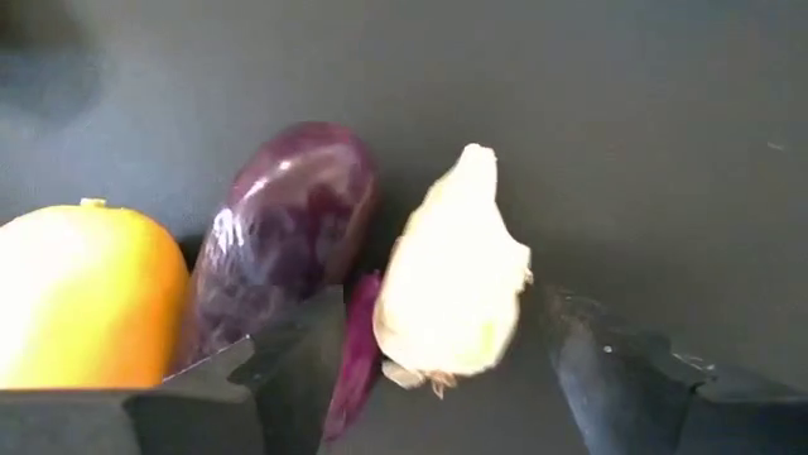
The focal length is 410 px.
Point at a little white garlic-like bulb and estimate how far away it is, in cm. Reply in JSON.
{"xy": [456, 273], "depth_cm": 9.8}
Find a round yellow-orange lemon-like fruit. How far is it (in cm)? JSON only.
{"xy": [82, 297], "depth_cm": 10.9}
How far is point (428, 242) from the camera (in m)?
0.098
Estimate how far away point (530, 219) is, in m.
0.127
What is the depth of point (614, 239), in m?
0.124
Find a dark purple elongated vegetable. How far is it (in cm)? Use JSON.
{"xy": [284, 234], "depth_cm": 10.1}
